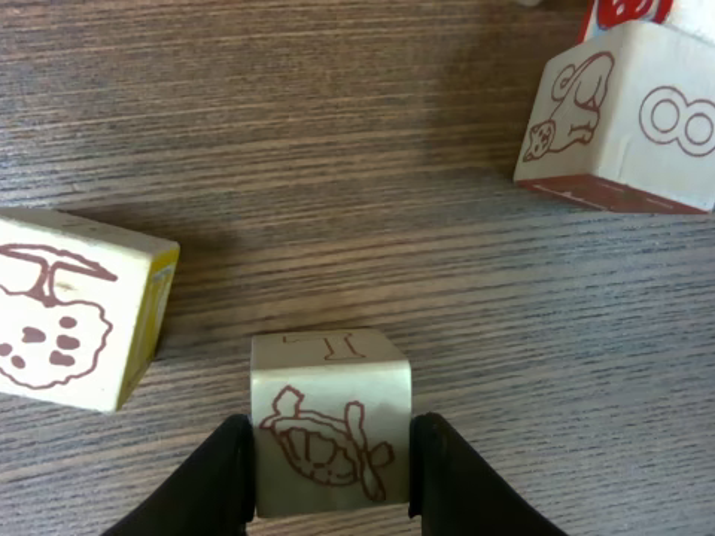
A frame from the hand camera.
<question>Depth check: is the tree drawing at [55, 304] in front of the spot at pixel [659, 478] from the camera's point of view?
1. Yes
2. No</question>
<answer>1</answer>
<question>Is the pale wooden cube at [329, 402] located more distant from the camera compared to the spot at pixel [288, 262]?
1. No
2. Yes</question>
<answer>1</answer>
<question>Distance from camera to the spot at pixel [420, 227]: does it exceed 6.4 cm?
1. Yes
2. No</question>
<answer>1</answer>
